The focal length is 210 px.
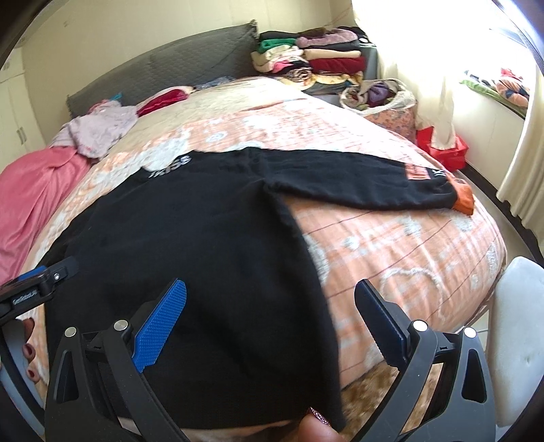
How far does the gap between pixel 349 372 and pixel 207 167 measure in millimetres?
374

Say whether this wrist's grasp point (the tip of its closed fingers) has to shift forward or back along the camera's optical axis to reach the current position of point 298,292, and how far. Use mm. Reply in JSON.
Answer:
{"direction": "forward", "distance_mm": 49}

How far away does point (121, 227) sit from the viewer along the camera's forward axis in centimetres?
28.0

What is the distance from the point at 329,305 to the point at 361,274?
46 millimetres

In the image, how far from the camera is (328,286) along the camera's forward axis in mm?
188

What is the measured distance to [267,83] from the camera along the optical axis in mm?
1066

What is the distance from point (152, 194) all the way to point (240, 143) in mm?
221

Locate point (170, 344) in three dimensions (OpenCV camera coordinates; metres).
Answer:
(-0.096, 0.117, 0.158)

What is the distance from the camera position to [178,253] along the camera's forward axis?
224 millimetres

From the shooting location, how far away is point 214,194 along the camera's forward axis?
0.301m

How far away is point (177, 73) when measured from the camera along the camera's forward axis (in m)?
1.465

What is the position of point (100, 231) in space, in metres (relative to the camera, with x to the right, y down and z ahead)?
(-0.307, 0.015, 0.284)

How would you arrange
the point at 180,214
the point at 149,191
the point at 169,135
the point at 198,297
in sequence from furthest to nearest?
the point at 169,135, the point at 149,191, the point at 180,214, the point at 198,297

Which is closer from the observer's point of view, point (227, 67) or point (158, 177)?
point (158, 177)

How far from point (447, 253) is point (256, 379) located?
252 millimetres

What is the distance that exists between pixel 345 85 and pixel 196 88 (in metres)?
1.278

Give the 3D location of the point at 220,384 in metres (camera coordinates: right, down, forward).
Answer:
(-0.044, 0.142, 0.140)

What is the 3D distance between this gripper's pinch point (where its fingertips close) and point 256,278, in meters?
0.069

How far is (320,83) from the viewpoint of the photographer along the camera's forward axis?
134.4 centimetres

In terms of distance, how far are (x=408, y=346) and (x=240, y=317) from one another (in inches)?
5.67

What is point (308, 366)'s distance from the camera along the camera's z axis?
140 mm

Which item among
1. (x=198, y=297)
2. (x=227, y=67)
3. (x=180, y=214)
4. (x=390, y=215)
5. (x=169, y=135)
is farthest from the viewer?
(x=227, y=67)

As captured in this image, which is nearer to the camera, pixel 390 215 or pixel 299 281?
pixel 299 281

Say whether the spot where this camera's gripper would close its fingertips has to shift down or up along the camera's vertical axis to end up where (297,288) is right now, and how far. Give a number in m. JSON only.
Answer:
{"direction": "down", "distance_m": 0.022}

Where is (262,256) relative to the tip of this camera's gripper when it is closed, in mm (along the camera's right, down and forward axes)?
(-9, -2, 81)

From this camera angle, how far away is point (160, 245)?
0.780ft

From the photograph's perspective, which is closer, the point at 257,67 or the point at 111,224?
the point at 111,224
